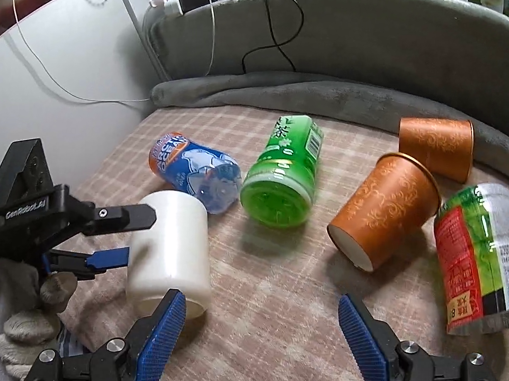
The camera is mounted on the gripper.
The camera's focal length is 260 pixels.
Q1. From the camera's own point of view, is the cup toward its left or right?
A1. right

Q2. Want the cup closer to the image centre? Push it from which side, right or left?
A2. right

